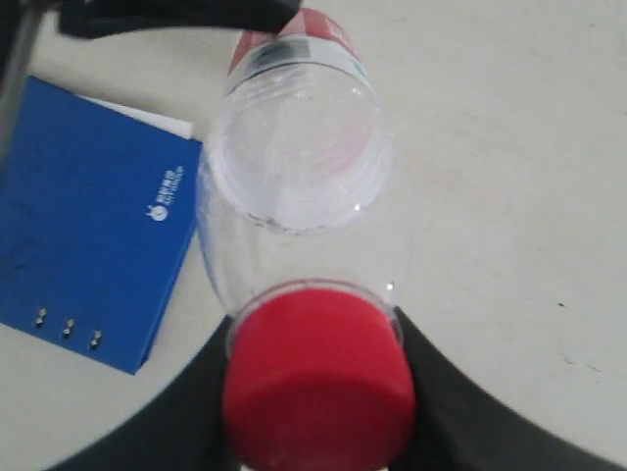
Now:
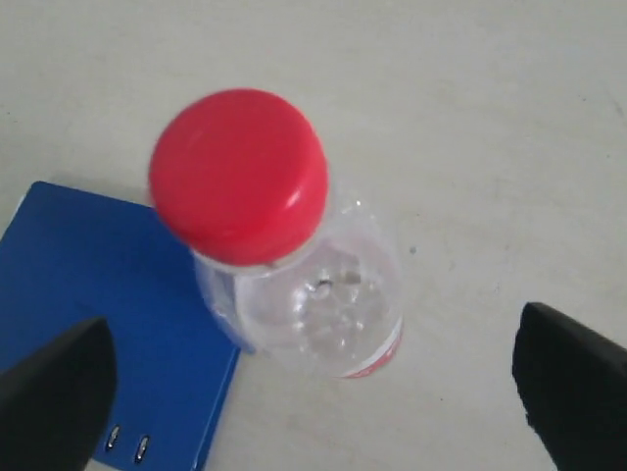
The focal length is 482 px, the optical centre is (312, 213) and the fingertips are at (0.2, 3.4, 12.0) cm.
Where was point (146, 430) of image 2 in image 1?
[97, 324]
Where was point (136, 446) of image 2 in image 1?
[90, 336]
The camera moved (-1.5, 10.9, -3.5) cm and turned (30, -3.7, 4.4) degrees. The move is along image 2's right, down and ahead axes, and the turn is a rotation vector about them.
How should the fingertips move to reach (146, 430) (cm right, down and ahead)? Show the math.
In image 1: (97, 324)
Lens distortion: small
Without the rotation = (97, 324) rotated by (-30, 3.7, -4.4) degrees = (92, 675)
Disparity in y = 675 - 430 = 245 px
Pixels from centre = 675 - 213 = 462 px
Depth = (focal length × move down - pixels from centre × move ahead) / disparity = (482 × 10.9 - 462 × (-3.5)) / 245 = (5253.8 - (-1617)) / 245 = 6870.8 / 245 = 28.0 cm
Right of the camera ≈ -9.5 cm
Down from the camera ≈ 12.5 cm
Offset = (right, down, depth) - fingertips = (-9.5, 12.5, 28.0) - (0.2, 3.4, 12.0) = (-9.7, 9.1, 16.0) cm
Would the fingertips close on that exact spot? no
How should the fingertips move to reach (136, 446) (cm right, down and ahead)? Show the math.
In image 1: (90, 336)
Lens distortion: small
Without the rotation = (90, 336) rotated by (-30, 3.7, -4.4) degrees = (81, 697)
Disparity in y = 697 - 446 = 251 px
Pixels from centre = 697 - 213 = 484 px
Depth = (focal length × move down - pixels from centre × move ahead) / disparity = (482 × 10.9 - 484 × (-3.5)) / 251 = (5253.8 - (-1694)) / 251 = 6947.8 / 251 = 27.7 cm
Right of the camera ≈ -9.9 cm
Down from the camera ≈ 13.2 cm
Offset = (right, down, depth) - fingertips = (-9.9, 13.2, 27.7) - (0.2, 3.4, 12.0) = (-10.1, 9.8, 15.7) cm
Would the fingertips close on that exact spot? no
